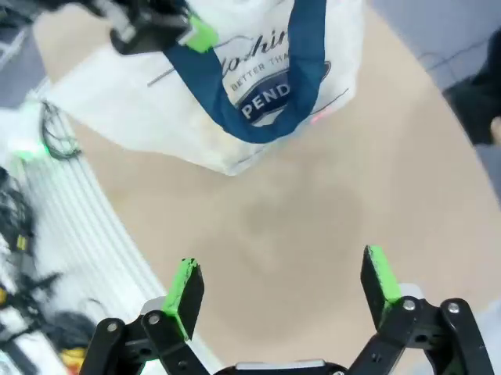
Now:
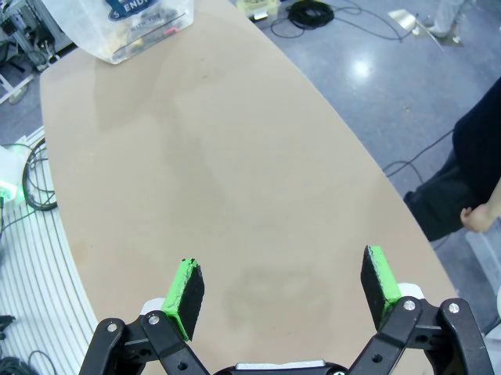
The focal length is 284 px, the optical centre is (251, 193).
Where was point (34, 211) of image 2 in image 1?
[60, 161]
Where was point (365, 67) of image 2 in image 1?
out of view
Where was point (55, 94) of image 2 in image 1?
[55, 40]
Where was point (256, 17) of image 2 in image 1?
out of view
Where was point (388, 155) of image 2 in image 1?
[415, 50]
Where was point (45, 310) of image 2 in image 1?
[89, 258]
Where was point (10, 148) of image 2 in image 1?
[21, 107]
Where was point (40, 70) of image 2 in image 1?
[32, 20]
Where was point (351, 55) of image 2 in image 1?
out of view
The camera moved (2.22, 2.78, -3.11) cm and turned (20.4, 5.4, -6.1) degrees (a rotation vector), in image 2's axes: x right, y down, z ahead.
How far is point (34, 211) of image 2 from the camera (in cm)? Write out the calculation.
Same point in image 1: (60, 161)
Lens distortion: too large to triangulate
Depth ≈ 61.9 cm
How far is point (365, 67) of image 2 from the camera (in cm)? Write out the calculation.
Same point in image 1: out of view, so can't triangulate
Depth ≈ 179.4 cm
